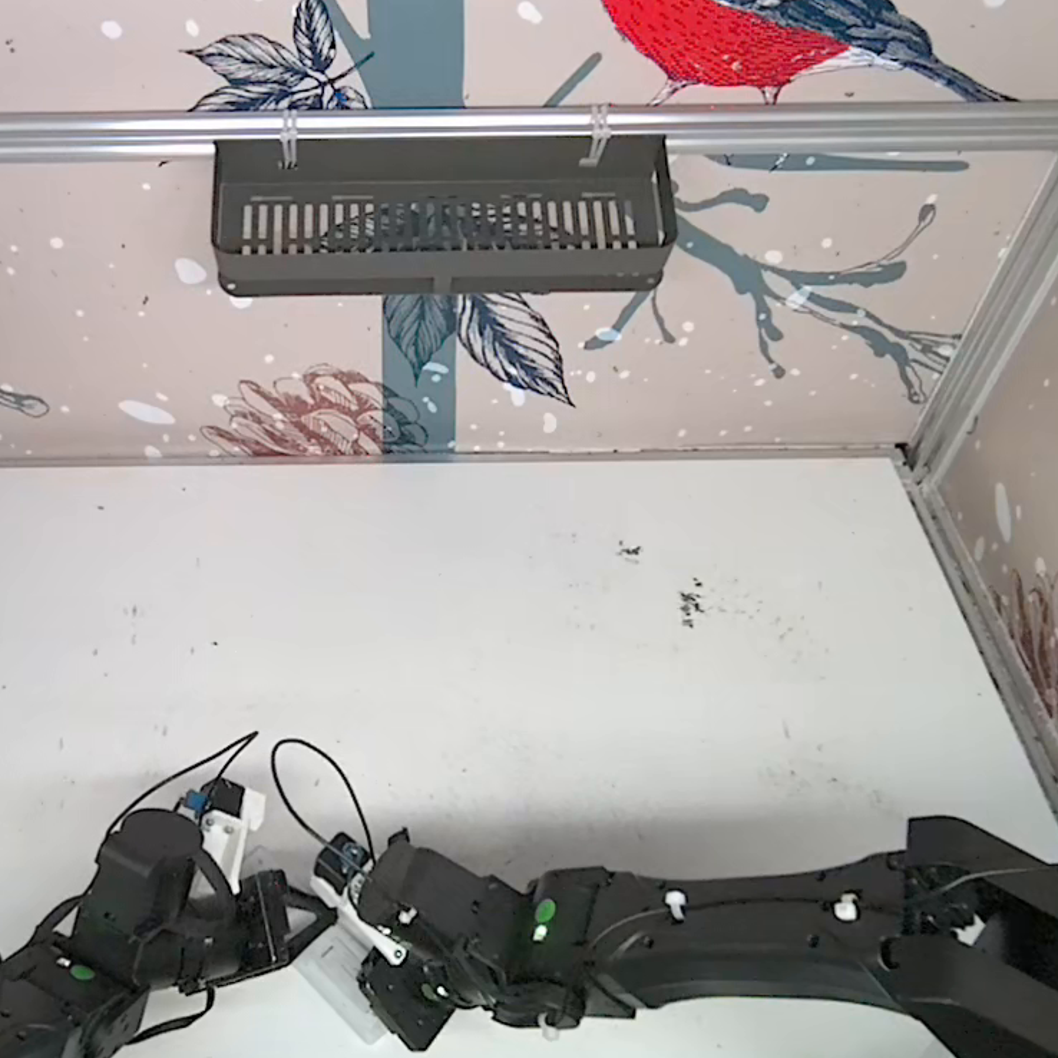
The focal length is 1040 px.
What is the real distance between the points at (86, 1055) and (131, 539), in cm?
64.8
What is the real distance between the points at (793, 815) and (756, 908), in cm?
47.2
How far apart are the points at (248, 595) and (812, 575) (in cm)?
60.8
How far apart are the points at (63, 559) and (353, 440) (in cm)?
37.1
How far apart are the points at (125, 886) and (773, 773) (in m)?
0.613
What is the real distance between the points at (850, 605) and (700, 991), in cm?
65.3
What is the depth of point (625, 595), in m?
1.124
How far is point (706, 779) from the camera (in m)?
0.973
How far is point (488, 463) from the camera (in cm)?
128.4
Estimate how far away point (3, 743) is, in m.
1.018
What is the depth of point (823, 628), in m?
1.089
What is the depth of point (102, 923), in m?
0.682
